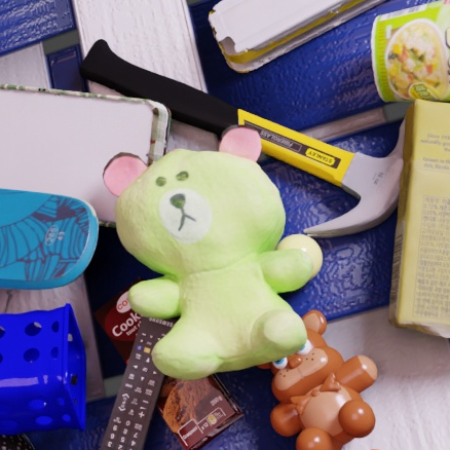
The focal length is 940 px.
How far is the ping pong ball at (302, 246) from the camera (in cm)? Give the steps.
Edges: (282, 238), (322, 267)
Real span across the view: about 3.9 cm
Span in pixels = sqrt((322 - 282)^2 + (267 - 238)^2) = 49 px
Depth = focal length * real span / span in pixels = 940 * 3.9 / 49 = 74.8 cm
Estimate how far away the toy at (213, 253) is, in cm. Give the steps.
Edges: (189, 149), (239, 370)
Real span across the view: about 17.7 cm
Span in pixels = sqrt((239 - 189)^2 + (370 - 149)^2) = 227 px
Depth = focal length * real span / span in pixels = 940 * 17.7 / 227 = 73.3 cm
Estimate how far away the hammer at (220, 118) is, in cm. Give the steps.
Edges: (80, 72), (402, 167)
Real span across the view: about 29.1 cm
Span in pixels = sqrt((402 - 80)^2 + (167 - 72)^2) = 336 px
Depth = focal length * real span / span in pixels = 940 * 29.1 / 336 = 81.4 cm
